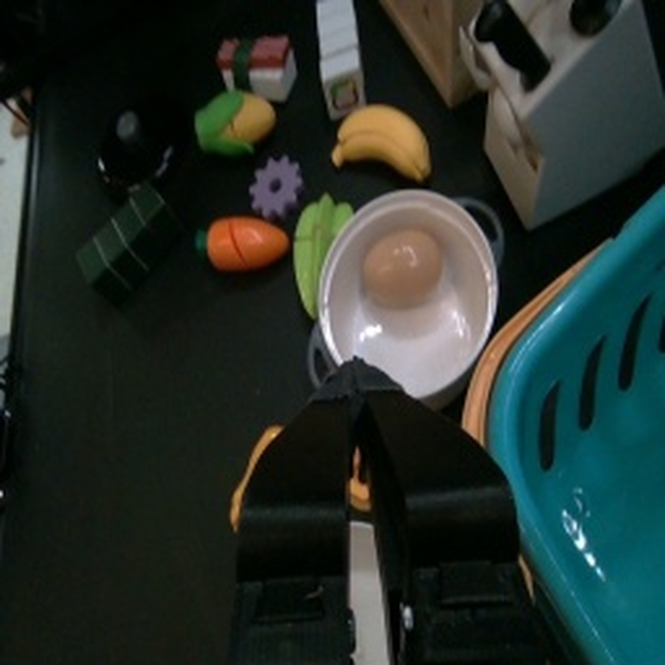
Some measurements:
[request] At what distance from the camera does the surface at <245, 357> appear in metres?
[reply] 0.345
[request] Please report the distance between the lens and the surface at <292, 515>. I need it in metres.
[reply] 0.072
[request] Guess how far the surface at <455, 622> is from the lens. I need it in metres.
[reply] 0.067
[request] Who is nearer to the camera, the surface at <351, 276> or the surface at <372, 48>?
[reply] surface at <351, 276>
